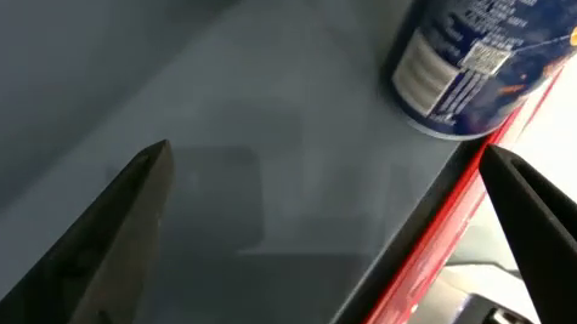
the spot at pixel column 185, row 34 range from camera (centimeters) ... 20.7
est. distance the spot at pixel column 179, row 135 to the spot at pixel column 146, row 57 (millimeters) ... 48
